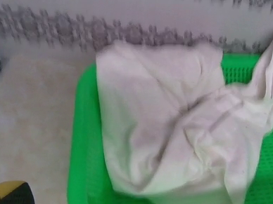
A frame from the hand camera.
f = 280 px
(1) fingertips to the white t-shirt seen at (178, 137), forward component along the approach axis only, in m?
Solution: 0.239
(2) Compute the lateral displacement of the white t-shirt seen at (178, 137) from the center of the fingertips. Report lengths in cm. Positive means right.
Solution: 1.3
